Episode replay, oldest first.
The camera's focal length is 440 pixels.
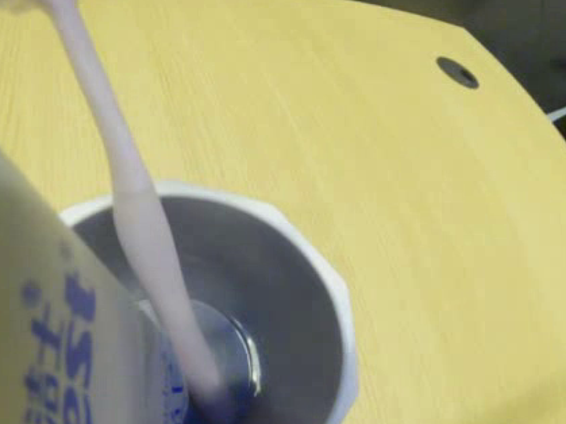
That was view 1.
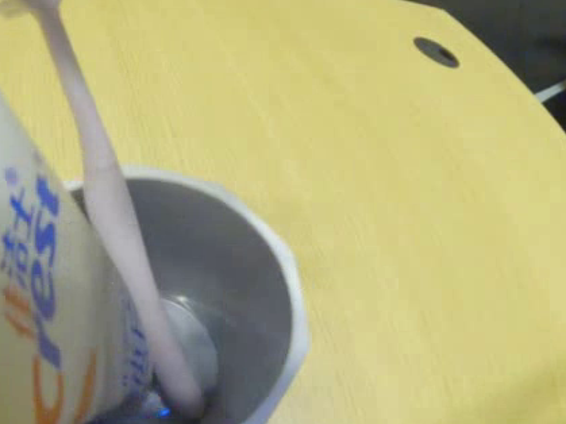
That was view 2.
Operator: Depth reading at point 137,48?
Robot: 23.3 cm.
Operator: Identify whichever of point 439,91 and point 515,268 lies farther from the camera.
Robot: Point 439,91.
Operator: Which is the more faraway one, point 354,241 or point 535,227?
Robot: Point 535,227.
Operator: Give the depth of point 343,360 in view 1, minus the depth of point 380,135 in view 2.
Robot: -17.9 cm.
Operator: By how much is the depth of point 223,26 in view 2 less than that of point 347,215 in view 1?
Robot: 6.0 cm.
